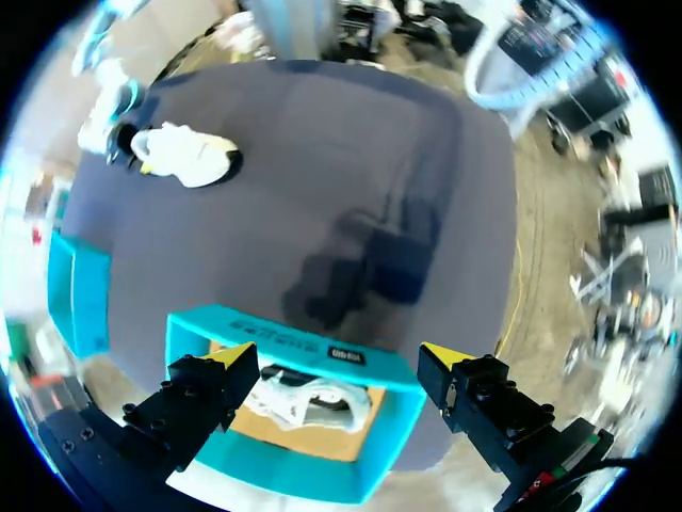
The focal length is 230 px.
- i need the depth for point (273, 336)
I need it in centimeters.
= 31.1
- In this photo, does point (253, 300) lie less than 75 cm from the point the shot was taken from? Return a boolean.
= True
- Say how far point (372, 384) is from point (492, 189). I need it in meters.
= 0.471
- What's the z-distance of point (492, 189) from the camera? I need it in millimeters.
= 409
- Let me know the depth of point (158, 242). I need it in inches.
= 15.3
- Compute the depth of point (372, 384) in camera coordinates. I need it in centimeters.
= 24.6
